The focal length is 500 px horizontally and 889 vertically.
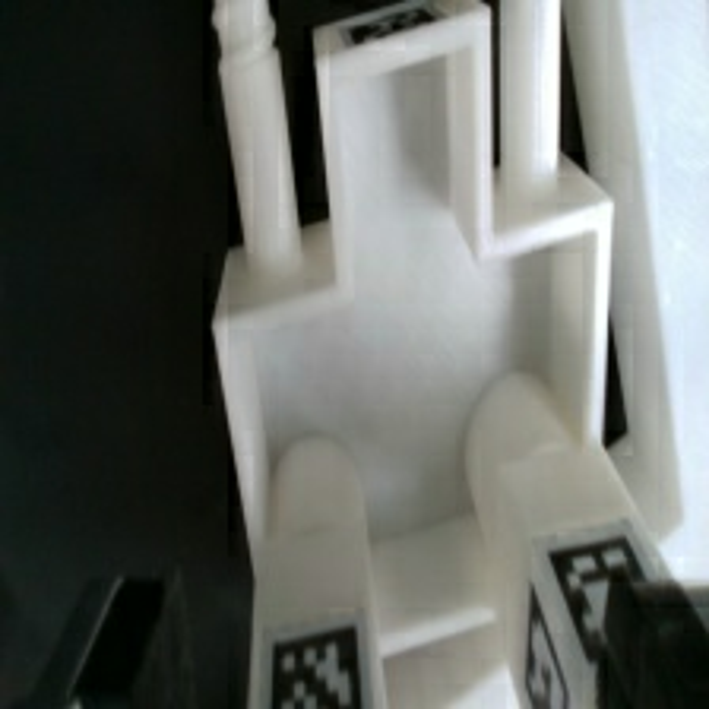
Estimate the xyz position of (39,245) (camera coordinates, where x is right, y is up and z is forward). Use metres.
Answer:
(-0.091, 0.017, 0.142)

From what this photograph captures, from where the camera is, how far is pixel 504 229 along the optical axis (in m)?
0.125

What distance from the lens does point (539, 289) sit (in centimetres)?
15.5

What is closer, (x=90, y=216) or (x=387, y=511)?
(x=90, y=216)

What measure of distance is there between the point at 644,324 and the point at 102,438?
16.6 cm

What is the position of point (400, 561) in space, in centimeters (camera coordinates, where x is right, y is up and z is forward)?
(1.4, -4.0, 16.7)

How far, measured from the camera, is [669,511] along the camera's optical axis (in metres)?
0.159

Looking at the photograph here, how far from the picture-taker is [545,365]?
161 millimetres

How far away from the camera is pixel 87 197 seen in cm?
14.0

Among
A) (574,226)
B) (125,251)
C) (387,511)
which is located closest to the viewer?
(574,226)

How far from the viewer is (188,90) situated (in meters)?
0.137

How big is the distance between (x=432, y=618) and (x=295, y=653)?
53 millimetres

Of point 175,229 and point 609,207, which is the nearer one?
point 609,207

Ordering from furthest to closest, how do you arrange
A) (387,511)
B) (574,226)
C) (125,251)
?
(387,511) → (125,251) → (574,226)

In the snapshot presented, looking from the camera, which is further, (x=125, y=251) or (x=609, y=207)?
(x=125, y=251)

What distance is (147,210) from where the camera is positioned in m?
0.143

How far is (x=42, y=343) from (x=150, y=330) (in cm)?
3.1

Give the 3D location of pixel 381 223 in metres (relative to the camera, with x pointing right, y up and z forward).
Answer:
(0.006, 0.021, 0.146)

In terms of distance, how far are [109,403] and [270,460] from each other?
51 mm

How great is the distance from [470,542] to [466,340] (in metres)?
0.039

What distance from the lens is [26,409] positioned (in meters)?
0.154

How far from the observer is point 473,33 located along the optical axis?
111mm

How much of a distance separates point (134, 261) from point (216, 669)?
9.2cm
